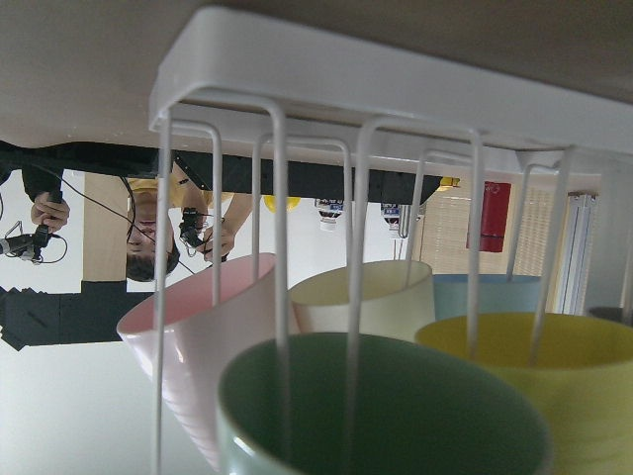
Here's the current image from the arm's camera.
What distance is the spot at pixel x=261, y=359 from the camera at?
About 12.8cm.
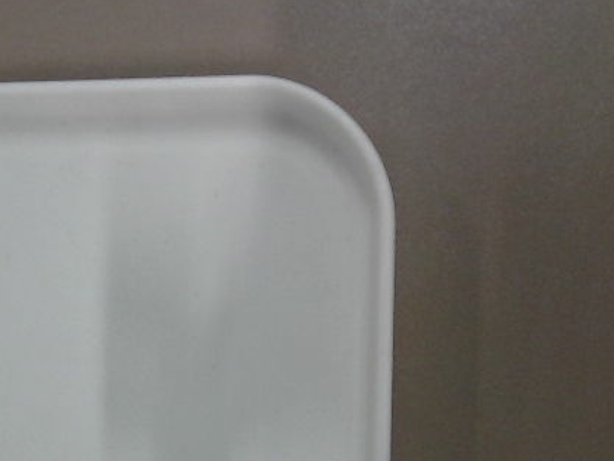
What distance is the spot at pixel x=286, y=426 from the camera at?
About 17.1cm.
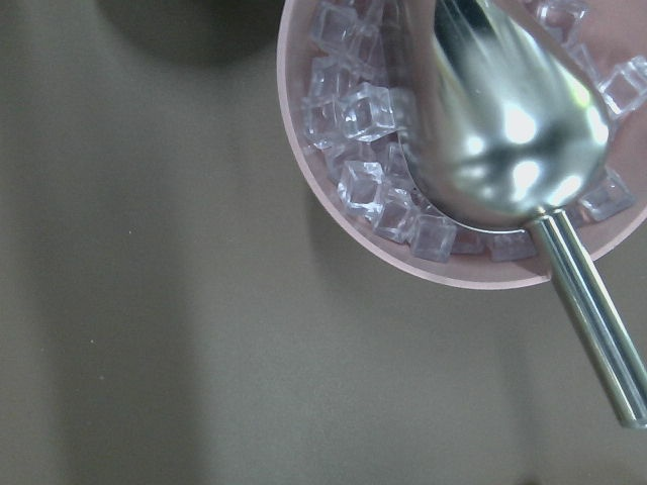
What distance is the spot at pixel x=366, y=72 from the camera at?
About 25.5cm.
